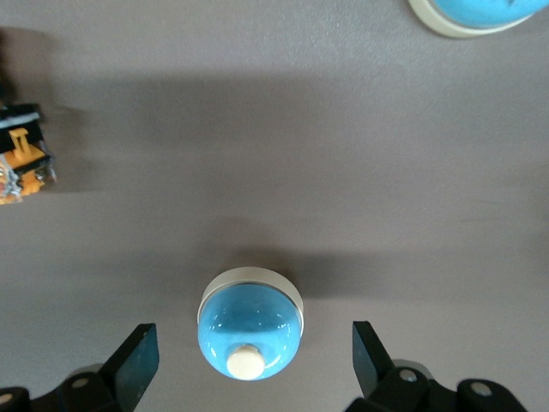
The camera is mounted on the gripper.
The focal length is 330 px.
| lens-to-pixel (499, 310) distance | 20.1 cm |
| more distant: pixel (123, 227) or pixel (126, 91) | pixel (123, 227) |
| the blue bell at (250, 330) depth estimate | 17.0 cm |
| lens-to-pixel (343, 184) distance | 17.5 cm |
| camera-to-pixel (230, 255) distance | 19.4 cm |
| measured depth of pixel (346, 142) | 16.7 cm |
